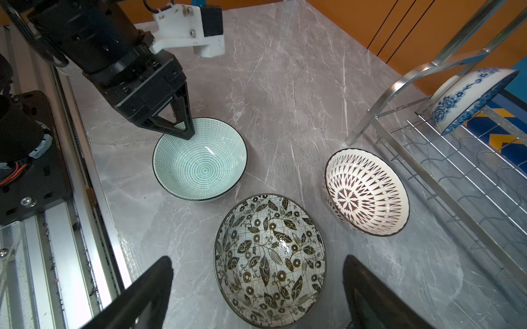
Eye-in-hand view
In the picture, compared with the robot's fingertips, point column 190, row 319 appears lower.
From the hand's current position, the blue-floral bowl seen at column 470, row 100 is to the right.
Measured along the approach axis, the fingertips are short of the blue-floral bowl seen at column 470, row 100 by 236 mm.
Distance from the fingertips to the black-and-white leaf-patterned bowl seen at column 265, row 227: 155 mm.
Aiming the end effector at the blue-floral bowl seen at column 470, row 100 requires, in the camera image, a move up.
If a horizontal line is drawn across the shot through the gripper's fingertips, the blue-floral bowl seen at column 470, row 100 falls above it.
